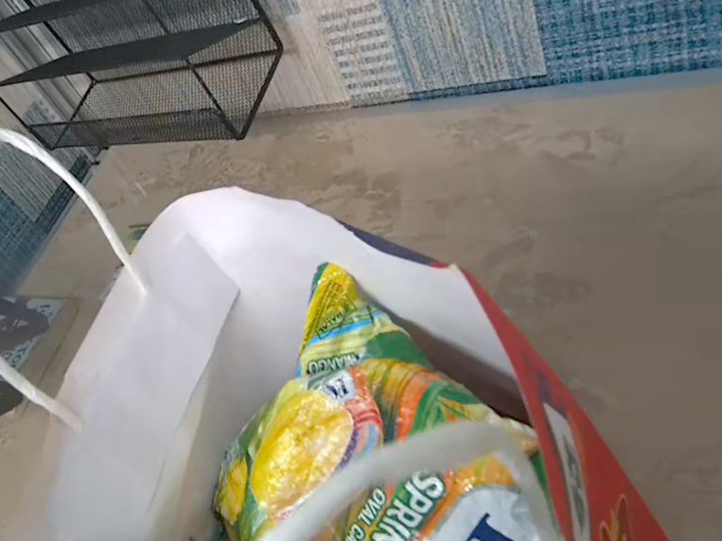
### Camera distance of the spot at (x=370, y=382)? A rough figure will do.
0.26 m

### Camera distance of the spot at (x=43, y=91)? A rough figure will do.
0.79 m

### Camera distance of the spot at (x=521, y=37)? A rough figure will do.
0.62 m

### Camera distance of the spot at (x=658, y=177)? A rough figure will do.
0.53 m

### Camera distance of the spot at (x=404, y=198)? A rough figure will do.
0.60 m

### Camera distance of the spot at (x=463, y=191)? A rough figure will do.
0.58 m

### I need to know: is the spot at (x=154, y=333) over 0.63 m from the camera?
no

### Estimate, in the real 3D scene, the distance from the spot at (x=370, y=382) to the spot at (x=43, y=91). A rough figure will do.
0.74 m

